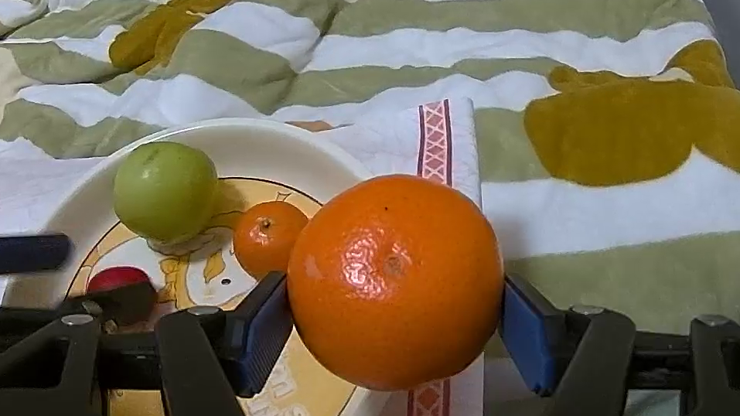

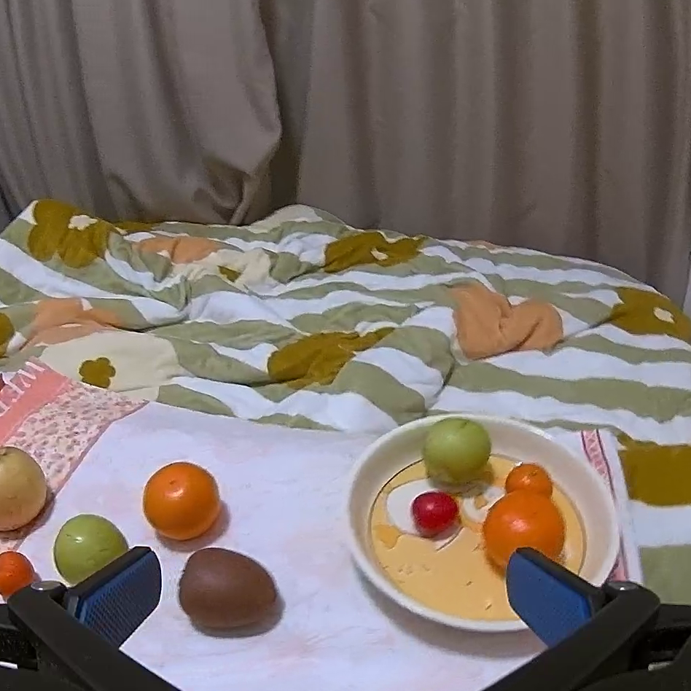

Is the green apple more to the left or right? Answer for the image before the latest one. Left
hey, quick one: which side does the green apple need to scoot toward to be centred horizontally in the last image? Left
